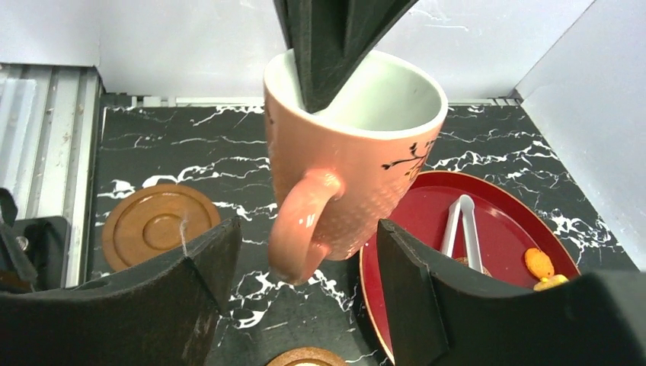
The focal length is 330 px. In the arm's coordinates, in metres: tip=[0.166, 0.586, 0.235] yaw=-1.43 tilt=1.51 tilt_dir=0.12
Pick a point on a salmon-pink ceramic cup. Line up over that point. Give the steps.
Salmon-pink ceramic cup: pixel (348, 152)
Going straight down, the gripper lands at: (306, 225)
Offset right in the image ~ 0.007 m
Offset up in the image ~ 0.008 m
Image right, in the arm's axes = (cos(yaw), sin(yaw)) = (cos(-1.43), sin(-1.43)) = (0.140, -0.990)
Image up, in the arm's axes = (-sin(yaw), cos(yaw)) = (0.990, 0.140)
Move = offset right * image right + offset up * image up = 0.007 * (0.140, -0.990) + 0.008 * (0.990, 0.140) = (0.009, -0.006) m
Target = tip + move = (0.166, 0.586) + (0.009, -0.006) = (0.175, 0.580) m
Length of the move = sqrt(0.009**2 + (-0.006)**2) = 0.011 m
Lined up before the move (within 0.02 m)? 0.011 < 0.02, so yes
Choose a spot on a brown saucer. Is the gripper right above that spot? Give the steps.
Brown saucer: pixel (146, 216)
Going straight down, the gripper lands at: (306, 225)
Offset right in the image ~ -0.125 m
Offset up in the image ~ 0.100 m
Image right, in the arm's axes = (cos(yaw), sin(yaw)) = (cos(-1.43), sin(-1.43)) = (0.140, -0.990)
Image up, in the arm's axes = (-sin(yaw), cos(yaw)) = (0.990, 0.140)
Move = offset right * image right + offset up * image up = -0.125 * (0.140, -0.990) + 0.100 * (0.990, 0.140) = (0.082, 0.138) m
Target = tip + move = (0.166, 0.586) + (0.082, 0.138) = (0.248, 0.724) m
Length of the move = sqrt(0.082**2 + 0.138**2) = 0.161 m
Lined up (within 0.02 m)? 0.161 >= 0.02, so no
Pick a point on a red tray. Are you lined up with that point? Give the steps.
Red tray: pixel (512, 230)
Going straight down, the gripper lands at: (306, 225)
Offset right in the image ~ 0.332 m
Offset up in the image ~ 0.141 m
Image right, in the arm's axes = (cos(yaw), sin(yaw)) = (cos(-1.43), sin(-1.43)) = (0.140, -0.990)
Image up, in the arm's axes = (-sin(yaw), cos(yaw)) = (0.990, 0.140)
Move = offset right * image right + offset up * image up = 0.332 * (0.140, -0.990) + 0.141 * (0.990, 0.140) = (0.186, -0.309) m
Target = tip + move = (0.166, 0.586) + (0.186, -0.309) = (0.352, 0.277) m
Length of the move = sqrt(0.186**2 + (-0.309)**2) = 0.361 m
Lined up (within 0.02 m)? 0.361 >= 0.02, so no
